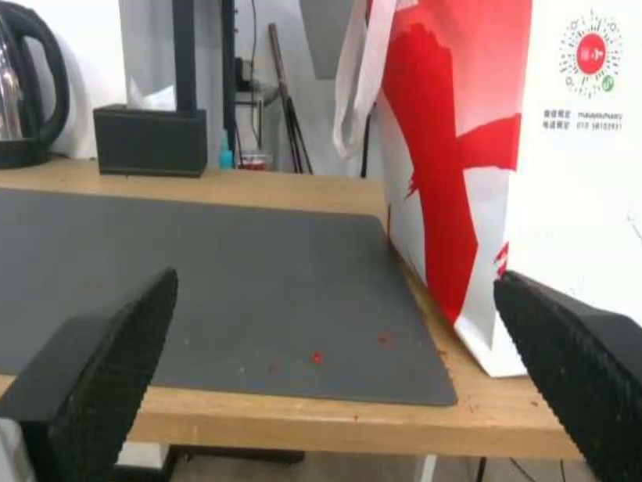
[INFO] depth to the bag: 27.7 centimeters.
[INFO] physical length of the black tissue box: 21.2 centimeters.
